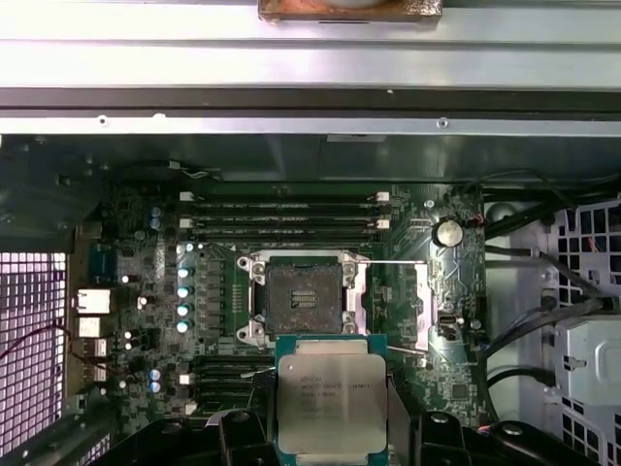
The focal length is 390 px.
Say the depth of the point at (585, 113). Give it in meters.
0.156
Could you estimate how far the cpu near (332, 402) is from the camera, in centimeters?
14.9
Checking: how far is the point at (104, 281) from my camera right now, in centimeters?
29.3
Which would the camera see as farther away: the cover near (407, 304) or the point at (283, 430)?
cover near (407, 304)
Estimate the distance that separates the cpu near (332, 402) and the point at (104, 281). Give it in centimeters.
22.1
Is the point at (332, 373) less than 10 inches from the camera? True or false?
True
